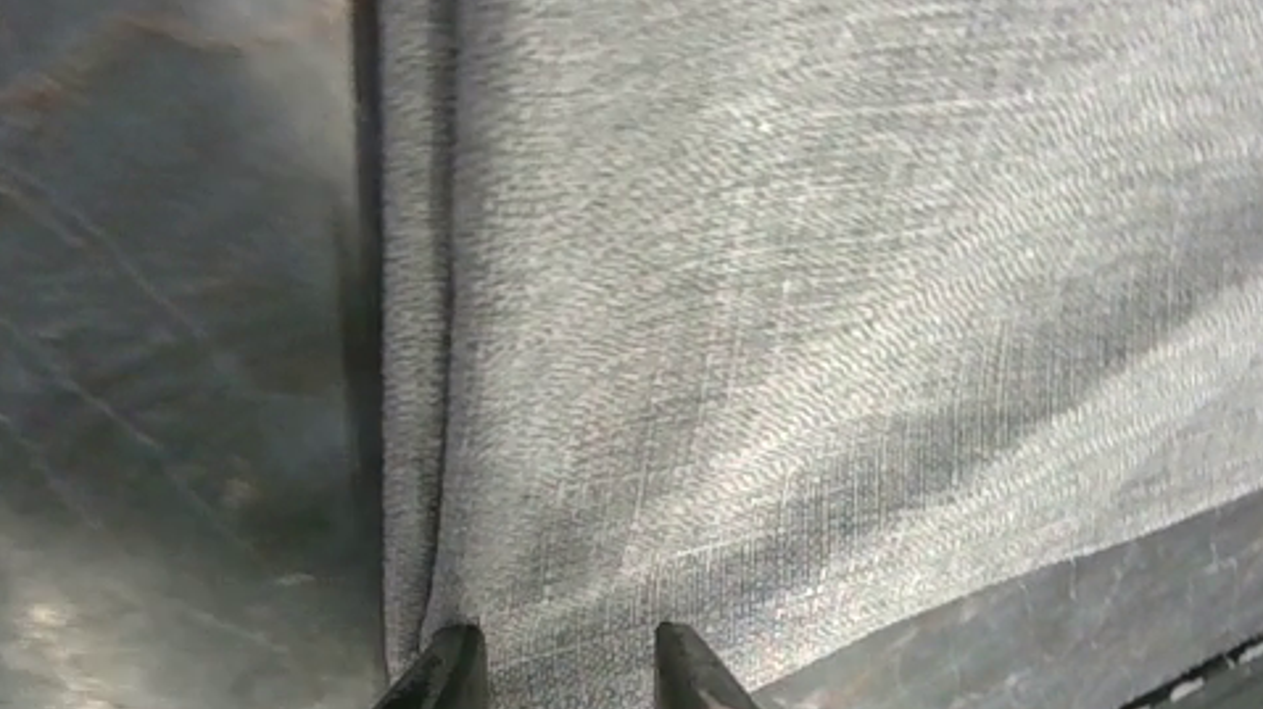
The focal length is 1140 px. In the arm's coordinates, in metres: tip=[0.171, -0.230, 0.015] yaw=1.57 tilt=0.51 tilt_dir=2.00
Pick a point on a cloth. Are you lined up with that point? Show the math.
Cloth: pixel (984, 204)
Spot straight below the gripper: (550, 626)
Error right in the picture ≈ 0.061 m
Error up in the picture ≈ 0.047 m
Picture right, in the arm's axes = (cos(yaw), sin(yaw)) = (cos(1.57), sin(1.57)) = (0.001, 1.000)
Picture up, in the arm's axes = (-sin(yaw), cos(yaw)) = (-1.000, 0.001)
Move = error right · picture right + error up · picture up = 0.061 · (0.001, 1.000) + 0.047 · (-1.000, 0.001) = (-0.047, 0.061) m
New position = tip + move = (0.171, -0.230) + (-0.047, 0.061) = (0.124, -0.169) m
Distance to move = √((-0.047)² + 0.061²) = 0.077 m
Lined up (within 0.02 m)? 0.077 ≥ 0.02, so no
